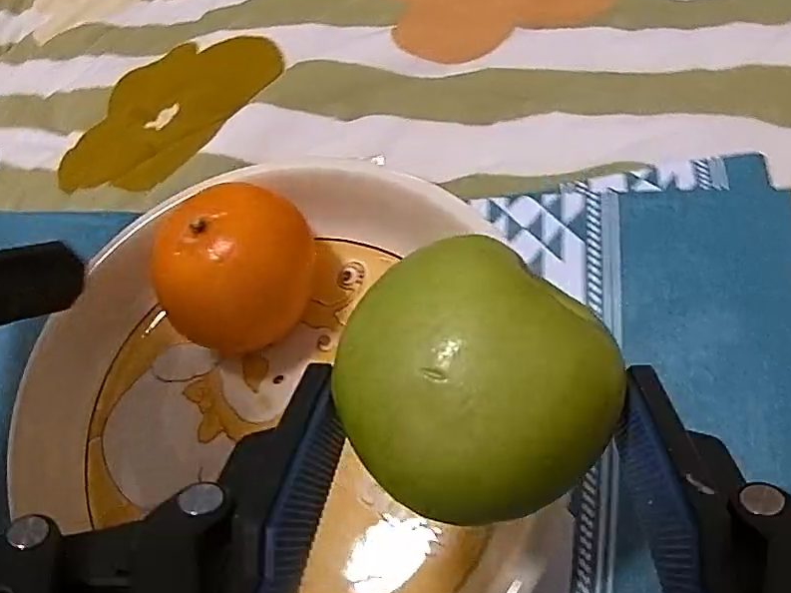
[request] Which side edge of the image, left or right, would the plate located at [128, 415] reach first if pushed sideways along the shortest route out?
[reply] left
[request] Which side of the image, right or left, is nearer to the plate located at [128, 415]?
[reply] left
